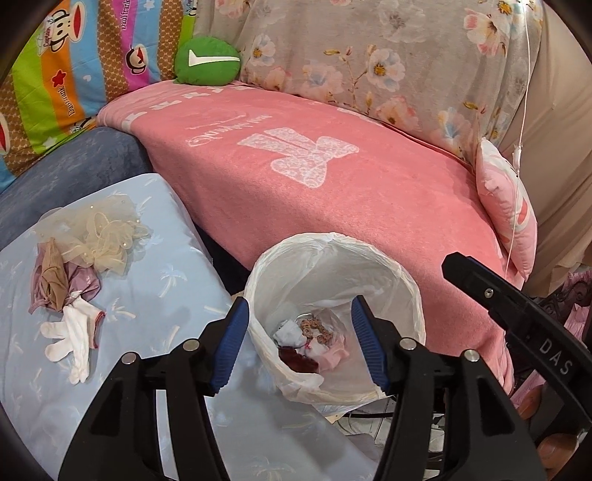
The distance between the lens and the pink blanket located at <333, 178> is 43.0 cm.
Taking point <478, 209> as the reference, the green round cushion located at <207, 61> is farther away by 27.9 cm.
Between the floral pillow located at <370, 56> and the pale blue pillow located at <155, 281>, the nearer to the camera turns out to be the pale blue pillow.
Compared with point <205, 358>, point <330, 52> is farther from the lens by 60.3 cm.
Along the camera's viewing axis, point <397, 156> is 58.9 cm out.
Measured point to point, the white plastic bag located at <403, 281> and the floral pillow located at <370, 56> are 82.9 cm apart.
